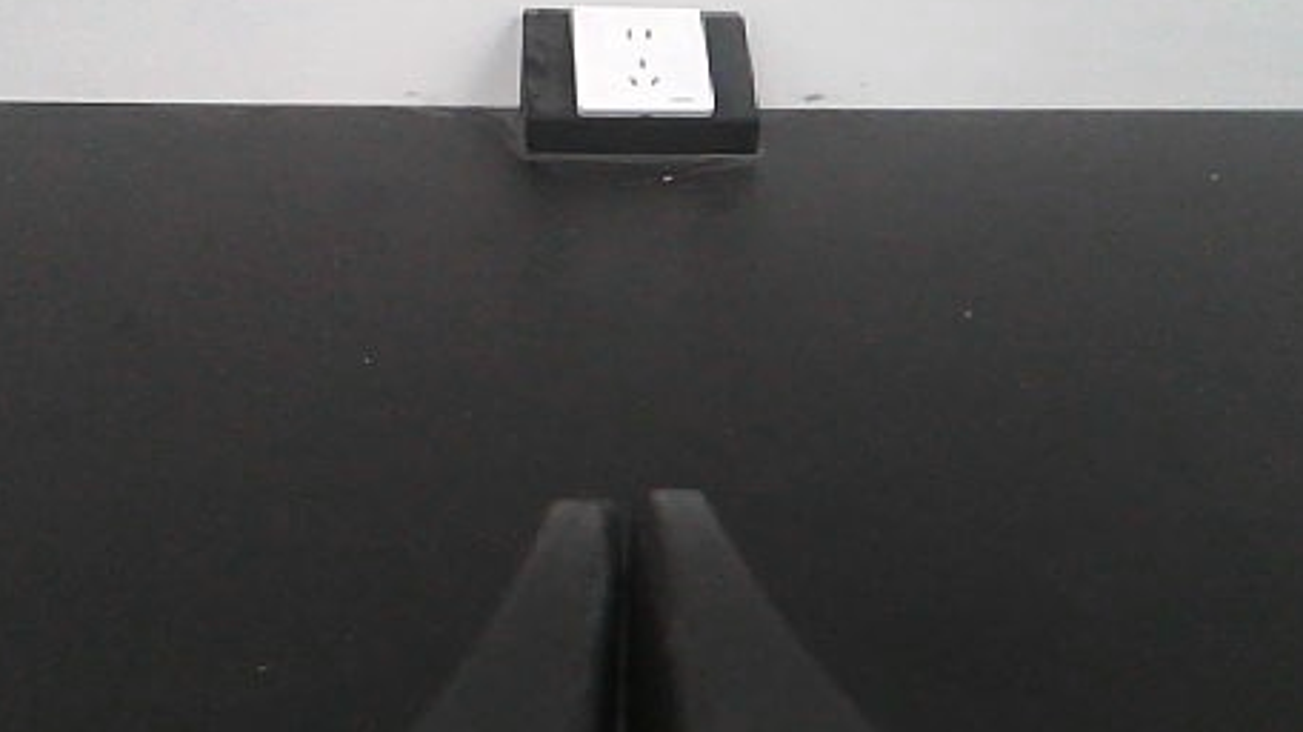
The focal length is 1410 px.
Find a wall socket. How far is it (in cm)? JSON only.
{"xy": [638, 58], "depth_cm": 88.8}
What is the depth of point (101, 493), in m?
0.53
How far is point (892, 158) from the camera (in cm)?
88.8
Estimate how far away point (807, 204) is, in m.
0.82
